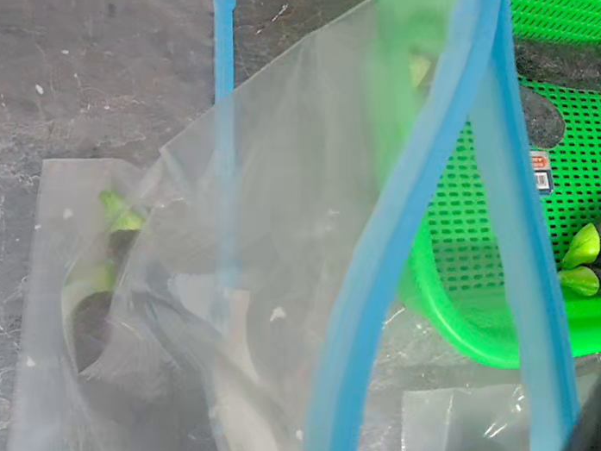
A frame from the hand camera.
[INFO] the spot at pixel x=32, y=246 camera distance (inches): 13
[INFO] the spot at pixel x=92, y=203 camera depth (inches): 14
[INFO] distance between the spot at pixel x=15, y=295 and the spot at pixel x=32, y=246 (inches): 1
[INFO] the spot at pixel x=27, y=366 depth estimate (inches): 12
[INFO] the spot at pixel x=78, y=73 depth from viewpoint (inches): 14
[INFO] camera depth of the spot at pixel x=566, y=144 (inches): 19
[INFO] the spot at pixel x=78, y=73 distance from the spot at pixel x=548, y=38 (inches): 14
